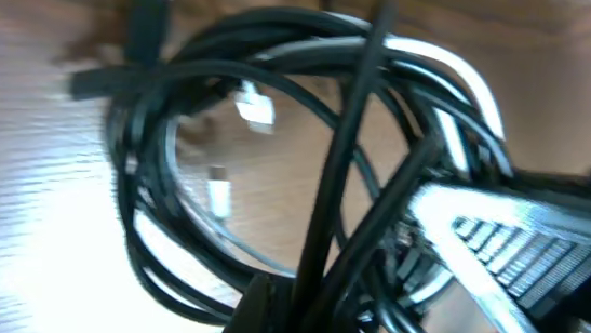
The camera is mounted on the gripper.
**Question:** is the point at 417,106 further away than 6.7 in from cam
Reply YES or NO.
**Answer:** NO

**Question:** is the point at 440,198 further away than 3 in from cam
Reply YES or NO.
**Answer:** YES

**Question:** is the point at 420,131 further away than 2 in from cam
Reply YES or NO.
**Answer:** YES

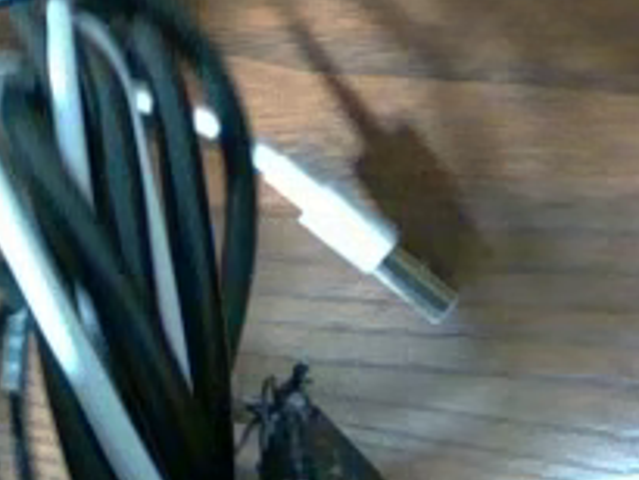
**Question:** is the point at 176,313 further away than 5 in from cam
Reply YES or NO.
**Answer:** NO

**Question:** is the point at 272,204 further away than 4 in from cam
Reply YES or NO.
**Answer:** YES

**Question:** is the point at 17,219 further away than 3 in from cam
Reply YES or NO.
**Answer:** YES

